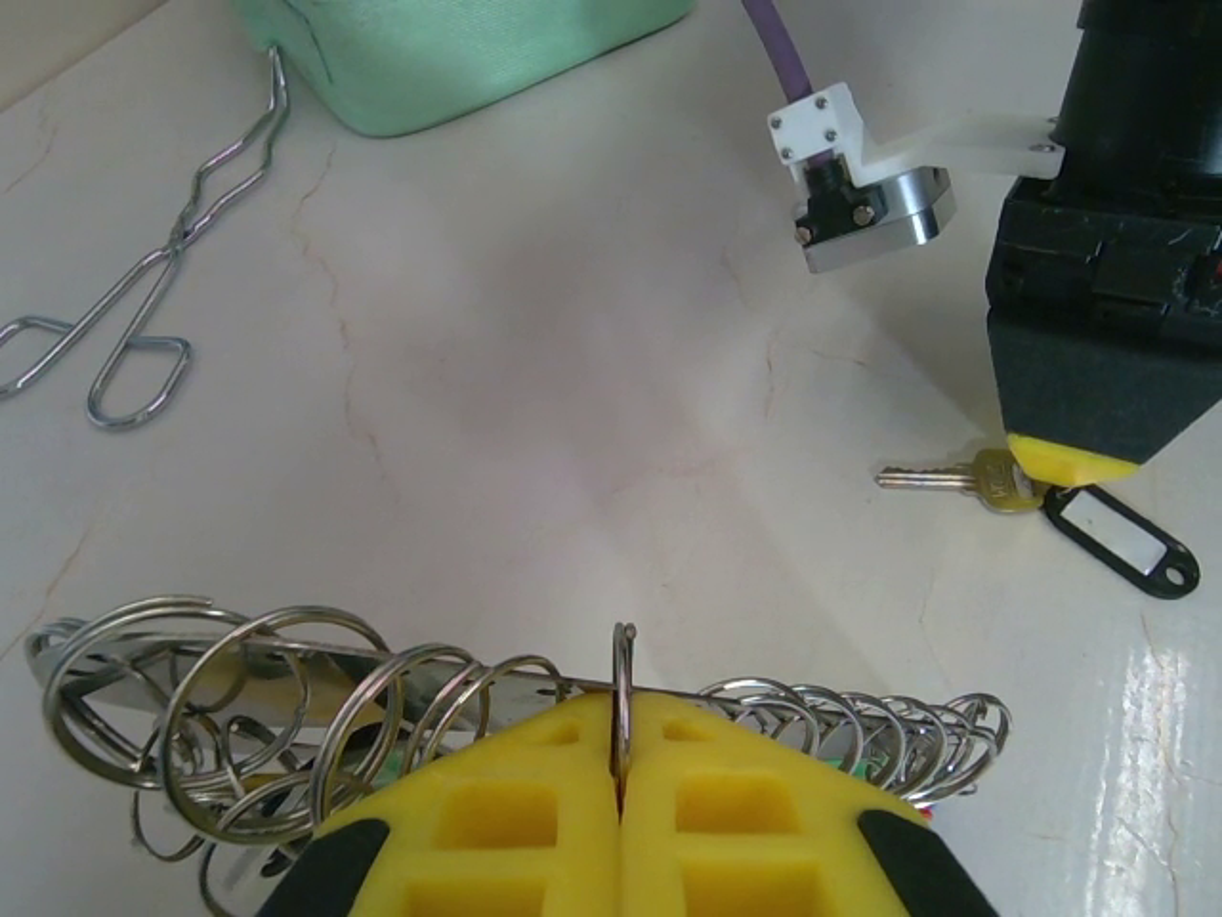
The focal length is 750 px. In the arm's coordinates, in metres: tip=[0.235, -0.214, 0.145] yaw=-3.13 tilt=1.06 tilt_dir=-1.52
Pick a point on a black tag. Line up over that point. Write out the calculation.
Black tag: pixel (1123, 543)
Spot straight below the gripper: (669, 864)
Offset right in the picture ≈ 0.150 m
Offset up in the picture ≈ 0.086 m
Picture right, in the arm's axes = (cos(yaw), sin(yaw)) = (cos(-3.13), sin(-3.13)) = (-1.000, -0.012)
Picture up, in the arm's axes = (-sin(yaw), cos(yaw)) = (0.012, -1.000)
Move = offset right * picture right + offset up * picture up = 0.150 * (-1.000, -0.012) + 0.086 * (0.012, -1.000) = (-0.149, -0.088) m
New position = tip + move = (0.235, -0.214) + (-0.149, -0.088) = (0.086, -0.302) m
Distance to move = sqrt((-0.149)^2 + (-0.088)^2) = 0.173 m
Lined up already (within 0.02 m)? 0.173 >= 0.02, so no
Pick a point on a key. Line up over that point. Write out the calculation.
Key: pixel (955, 478)
Spot straight below the gripper: (669, 864)
Offset right in the picture ≈ 0.103 m
Offset up in the picture ≈ 0.114 m
Picture right, in the arm's axes = (cos(yaw), sin(yaw)) = (cos(-3.13), sin(-3.13)) = (-1.000, -0.012)
Picture up, in the arm's axes = (-sin(yaw), cos(yaw)) = (0.012, -1.000)
Move = offset right * picture right + offset up * picture up = 0.103 * (-1.000, -0.012) + 0.114 * (0.012, -1.000) = (-0.102, -0.115) m
New position = tip + move = (0.235, -0.214) + (-0.102, -0.115) = (0.133, -0.329) m
Distance to move = sqrt((-0.102)^2 + (-0.115)^2) = 0.154 m
Lined up already (within 0.02 m)? 0.154 >= 0.02, so no
